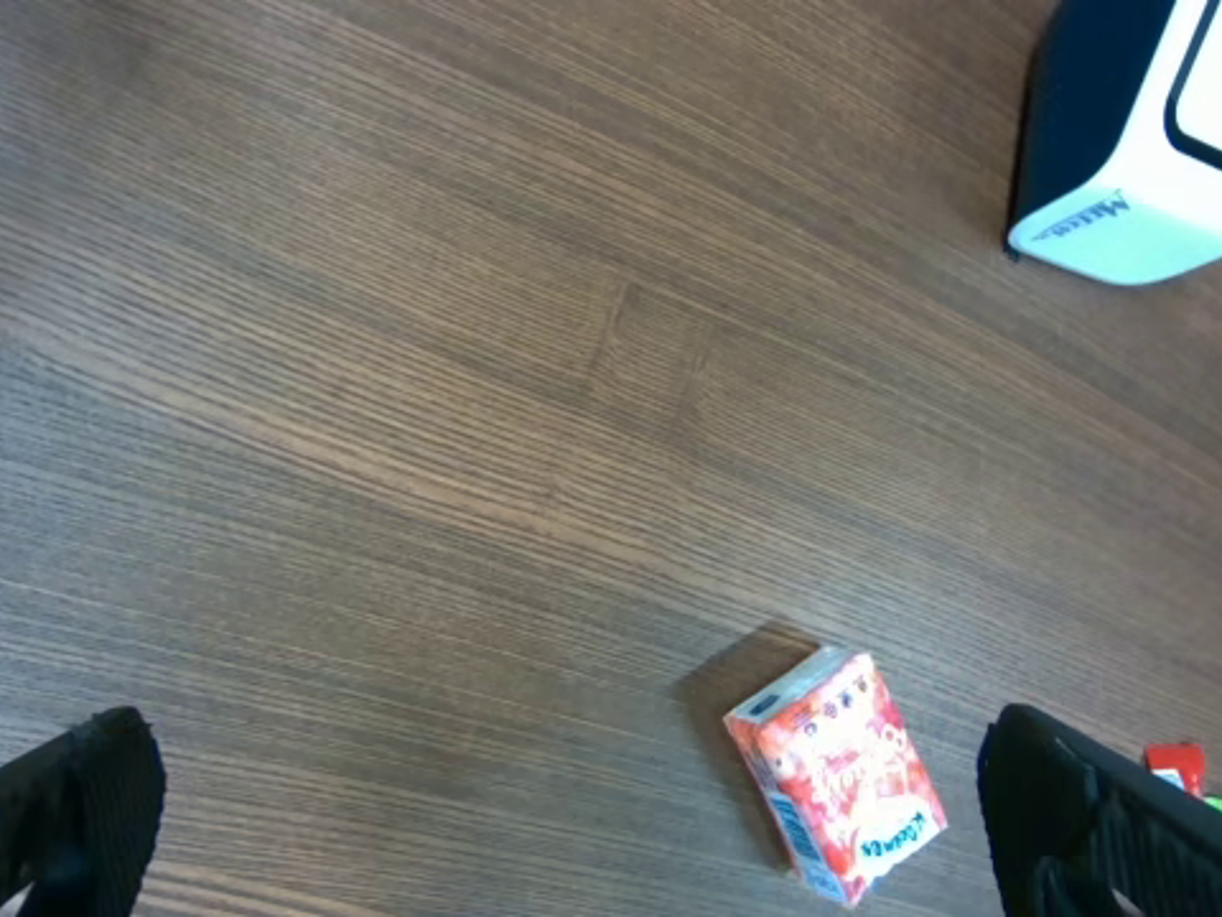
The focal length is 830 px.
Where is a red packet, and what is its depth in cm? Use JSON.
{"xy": [818, 729], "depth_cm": 27.6}
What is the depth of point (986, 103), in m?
0.352
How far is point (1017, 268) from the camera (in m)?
0.355
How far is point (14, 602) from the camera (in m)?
0.225
